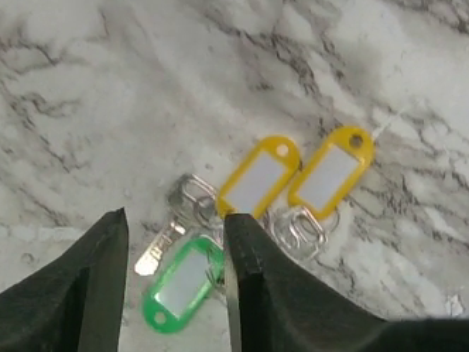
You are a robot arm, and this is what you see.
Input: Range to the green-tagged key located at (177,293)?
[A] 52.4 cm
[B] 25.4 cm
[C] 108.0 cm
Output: B
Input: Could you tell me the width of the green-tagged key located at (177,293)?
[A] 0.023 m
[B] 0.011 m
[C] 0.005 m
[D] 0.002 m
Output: A
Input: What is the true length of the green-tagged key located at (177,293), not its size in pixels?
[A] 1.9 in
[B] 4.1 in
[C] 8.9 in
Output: A
